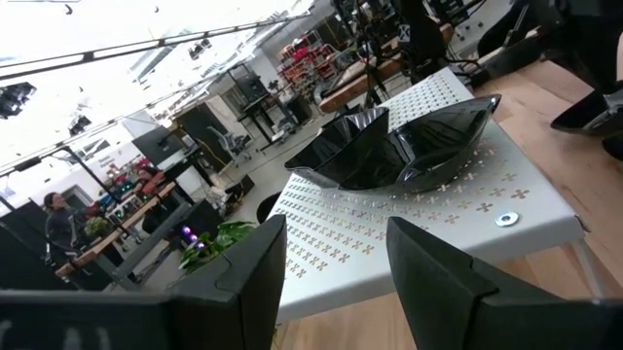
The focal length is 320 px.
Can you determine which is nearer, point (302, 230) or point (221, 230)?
point (302, 230)

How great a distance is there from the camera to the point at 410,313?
3.45 inches

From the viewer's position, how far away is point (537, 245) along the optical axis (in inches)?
6.08

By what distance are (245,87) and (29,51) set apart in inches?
89.14

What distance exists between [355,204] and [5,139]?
4.656 meters

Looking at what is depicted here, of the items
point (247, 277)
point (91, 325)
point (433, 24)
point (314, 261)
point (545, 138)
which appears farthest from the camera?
point (433, 24)

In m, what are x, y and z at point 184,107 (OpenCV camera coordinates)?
(-1.720, -0.940, 4.174)

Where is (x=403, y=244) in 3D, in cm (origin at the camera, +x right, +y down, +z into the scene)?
(2.6, 1.9, 9.1)

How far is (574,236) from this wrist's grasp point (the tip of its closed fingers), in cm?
12.2

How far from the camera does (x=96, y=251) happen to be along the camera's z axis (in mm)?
2607

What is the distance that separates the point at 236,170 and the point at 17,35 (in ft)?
8.347

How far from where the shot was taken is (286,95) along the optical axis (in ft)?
14.654

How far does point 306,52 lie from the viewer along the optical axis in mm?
4315

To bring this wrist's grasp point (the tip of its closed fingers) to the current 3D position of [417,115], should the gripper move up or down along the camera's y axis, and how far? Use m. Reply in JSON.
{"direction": "up", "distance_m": 0.081}

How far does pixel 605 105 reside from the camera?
0.353 metres

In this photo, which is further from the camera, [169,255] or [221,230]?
[169,255]

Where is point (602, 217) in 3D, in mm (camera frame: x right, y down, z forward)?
(238, 32, 257)

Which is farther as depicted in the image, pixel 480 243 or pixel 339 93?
pixel 339 93

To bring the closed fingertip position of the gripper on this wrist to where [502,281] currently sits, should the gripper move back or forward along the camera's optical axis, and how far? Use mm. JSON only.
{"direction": "back", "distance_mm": 46}

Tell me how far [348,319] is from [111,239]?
2994mm

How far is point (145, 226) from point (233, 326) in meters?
3.534

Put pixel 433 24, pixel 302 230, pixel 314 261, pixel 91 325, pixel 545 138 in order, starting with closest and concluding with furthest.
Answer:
pixel 91 325
pixel 314 261
pixel 302 230
pixel 545 138
pixel 433 24

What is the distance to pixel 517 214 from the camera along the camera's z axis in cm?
16.0

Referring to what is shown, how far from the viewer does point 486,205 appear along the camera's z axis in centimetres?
17.9

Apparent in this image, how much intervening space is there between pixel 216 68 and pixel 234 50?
0.348m

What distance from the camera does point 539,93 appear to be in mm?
482

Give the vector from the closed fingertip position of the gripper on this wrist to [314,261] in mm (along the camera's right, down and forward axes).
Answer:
(-9, 47, 141)
